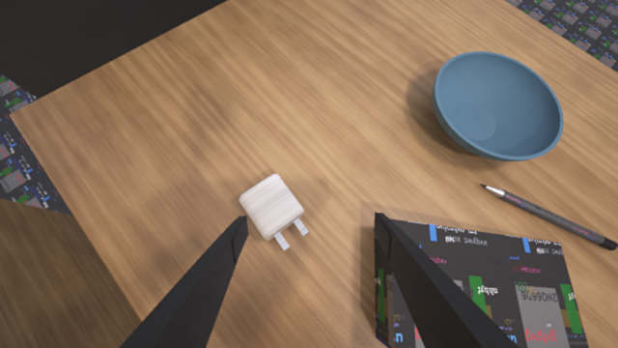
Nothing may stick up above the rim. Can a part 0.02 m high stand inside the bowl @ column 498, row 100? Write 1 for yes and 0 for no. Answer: 1
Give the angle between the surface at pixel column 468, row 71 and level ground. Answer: about 48 deg
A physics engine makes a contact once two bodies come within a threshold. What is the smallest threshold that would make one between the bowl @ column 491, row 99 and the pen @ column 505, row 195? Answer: about 0.03 m
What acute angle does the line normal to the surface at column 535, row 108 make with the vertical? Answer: about 51 deg
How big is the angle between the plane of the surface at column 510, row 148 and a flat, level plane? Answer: about 38 deg
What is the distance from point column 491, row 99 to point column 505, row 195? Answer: about 0.13 m
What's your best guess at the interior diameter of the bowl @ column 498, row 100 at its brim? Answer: about 0.13 m
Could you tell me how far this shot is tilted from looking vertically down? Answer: about 21 deg
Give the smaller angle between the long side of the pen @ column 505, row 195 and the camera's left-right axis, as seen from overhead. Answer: about 27 deg
